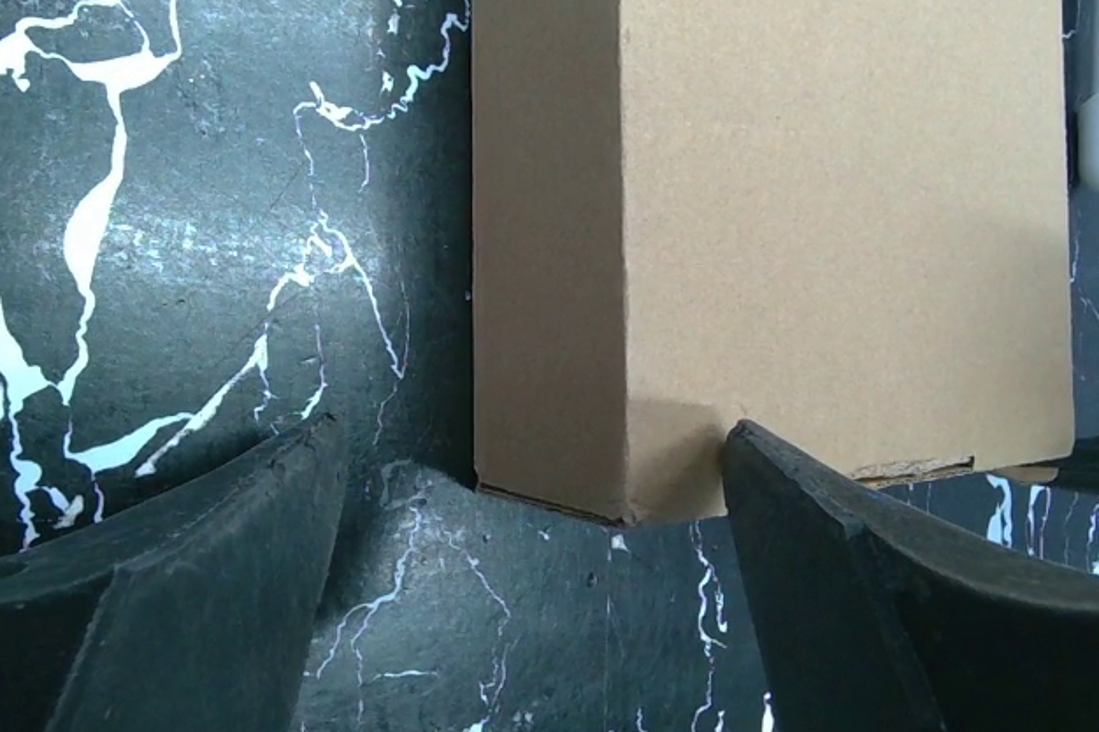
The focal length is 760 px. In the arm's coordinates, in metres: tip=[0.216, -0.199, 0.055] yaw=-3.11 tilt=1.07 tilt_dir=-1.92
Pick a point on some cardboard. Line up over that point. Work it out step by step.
Cardboard: at (771, 176)
Where the gripper would land: (436, 430)
Error right in the picture: about 0.045 m
Error up in the picture: about 0.055 m
Picture right, in the arm's axes = (cos(yaw), sin(yaw)) = (cos(-3.11), sin(-3.11)) = (-1.000, -0.032)
Picture up, in the arm's axes = (-sin(yaw), cos(yaw)) = (0.032, -1.000)
Move = error right * picture right + error up * picture up = 0.045 * (-1.000, -0.032) + 0.055 * (0.032, -1.000) = (-0.043, -0.056) m
Goal = tip + move = (0.216, -0.199) + (-0.043, -0.056) = (0.173, -0.255) m
Distance to move = sqrt((-0.043)^2 + (-0.056)^2) = 0.071 m
Lined up before the move (within 0.02 m)? 0.071 >= 0.02, so no
